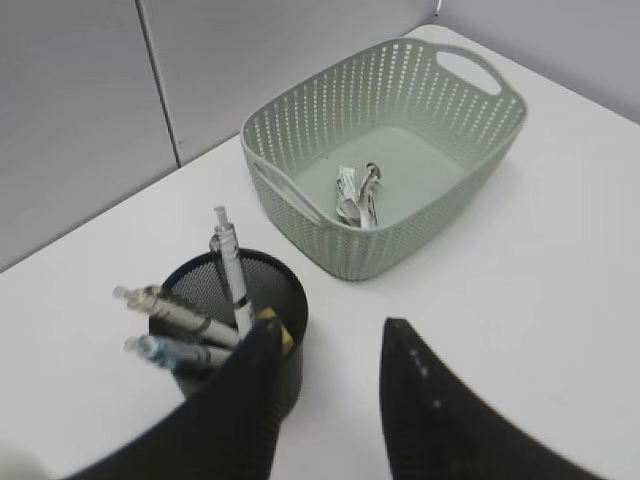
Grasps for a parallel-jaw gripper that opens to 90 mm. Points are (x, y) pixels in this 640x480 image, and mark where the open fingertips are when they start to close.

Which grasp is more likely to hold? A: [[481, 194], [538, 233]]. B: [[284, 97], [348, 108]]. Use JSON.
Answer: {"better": "B", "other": "finger_hits_object"}

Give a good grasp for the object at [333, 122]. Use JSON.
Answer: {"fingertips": [[437, 177], [487, 216]]}

